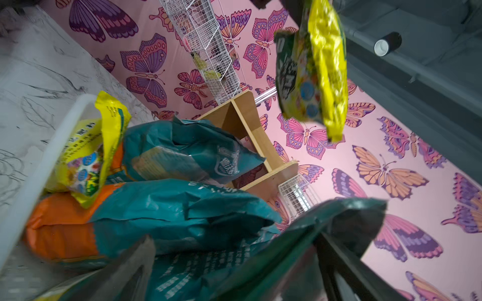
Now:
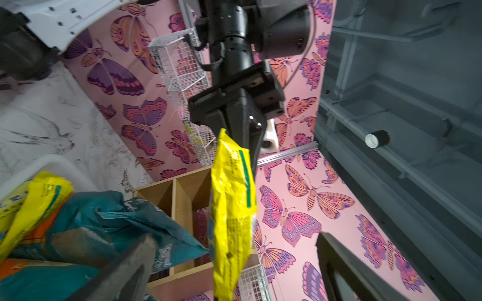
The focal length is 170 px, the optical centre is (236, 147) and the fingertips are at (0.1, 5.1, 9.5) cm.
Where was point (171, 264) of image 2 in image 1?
[239, 171]
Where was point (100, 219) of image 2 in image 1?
[170, 136]
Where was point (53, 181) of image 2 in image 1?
[113, 104]
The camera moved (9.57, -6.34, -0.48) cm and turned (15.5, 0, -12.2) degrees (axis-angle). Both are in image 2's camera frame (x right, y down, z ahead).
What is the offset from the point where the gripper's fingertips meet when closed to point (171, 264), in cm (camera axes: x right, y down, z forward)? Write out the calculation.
In image 1: (239, 171)
Lens distortion: small
Without the rotation = (239, 171) rotated by (-15.5, 0, 12.2) degrees = (229, 221)
Disparity in x = 229 - 171 = 58 px
Pixels from centre = 229 - 236 = -7 px
Depth = (focal length * move right - pixels from centre * move ahead) / disparity = (170 * 9.57 - (-7) * (-0.48)) / 58 = (1626.9 - 3.36) / 58 = 1623.54 / 58 = 28.0 cm
Right of the camera ≈ -10.9 cm
Down from the camera ≈ 18.0 cm
Offset = (right, down, depth) - fingertips = (-10.9, 18.0, 28.0) - (0.1, 5.1, 9.5) = (-11.0, 12.9, 18.5) cm
Would the fingertips close on that exact spot? no
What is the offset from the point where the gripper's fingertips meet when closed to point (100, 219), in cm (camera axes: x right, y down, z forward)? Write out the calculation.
In image 1: (170, 136)
Lens distortion: small
Without the rotation = (170, 136) rotated by (-15.5, 0, 12.2) degrees = (168, 168)
Disparity in x = 168 - 100 = 68 px
Pixels from centre = 168 - 236 = -68 px
Depth = (focal length * move right - pixels from centre * move ahead) / disparity = (170 * 9.57 - (-68) * (-0.48)) / 68 = (1626.9 - 32.64) / 68 = 1594.26 / 68 = 23.4 cm
Right of the camera ≈ -18.9 cm
Down from the camera ≈ 9.3 cm
Offset = (right, down, depth) - fingertips = (-18.9, 9.3, 23.4) - (0.1, 5.1, 9.5) = (-19.0, 4.2, 13.9) cm
Would the fingertips close on that exact spot? no
